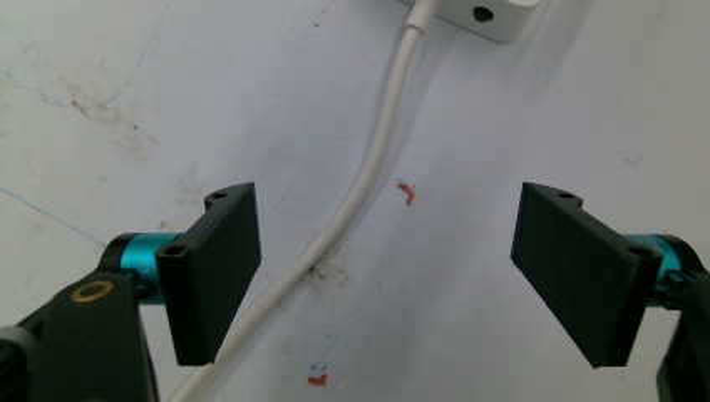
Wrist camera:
Q: In the actual world, point 504,245 is how far from point 434,87?
A: Roughly 8.0 centimetres
Q: Depth to point 143,221, please.
A: Roughly 18.2 centimetres
Q: How much is the distance from point 533,118 to point 377,360?
A: Roughly 13.4 centimetres
Q: Relative to the camera, is point 434,87 farther off than point 615,282?
A: Yes
Q: I'd like the distance from the camera to point 377,360.
A: Roughly 16.8 centimetres
Q: Guess how far point 504,245 is from the lens.
A: Roughly 16.6 centimetres
